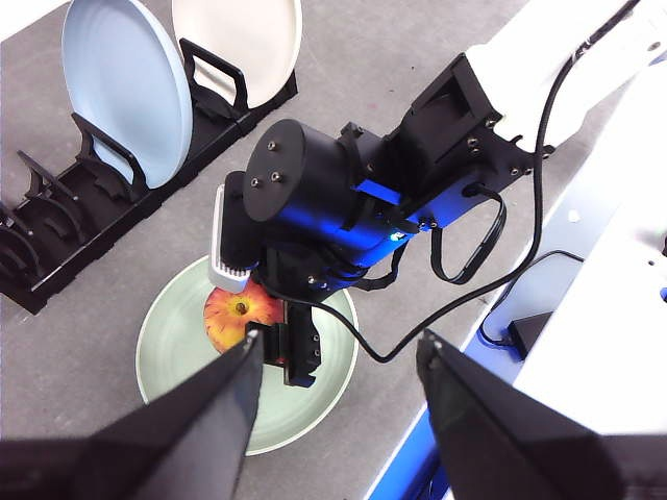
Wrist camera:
<question>Distance of the apple from the lens, in centimetres?</question>
<answer>34 centimetres</answer>
<question>what's the in-plane offset to the plate at [174, 349] from the tool tip's line
Measure in centimetres.</question>
<answer>16 centimetres left, 17 centimetres down</answer>
<question>For this image, determine the depth of the plate at [174, 349]. Measure in centimetres.</question>
<answer>45 centimetres</answer>
<question>To grab the apple, do I steer left or right?</question>
<answer>left</answer>
